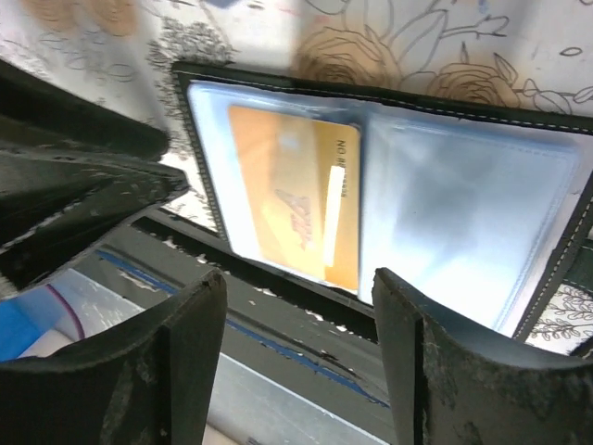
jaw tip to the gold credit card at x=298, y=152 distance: 4.6 centimeters
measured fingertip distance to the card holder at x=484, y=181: 7.1 centimeters
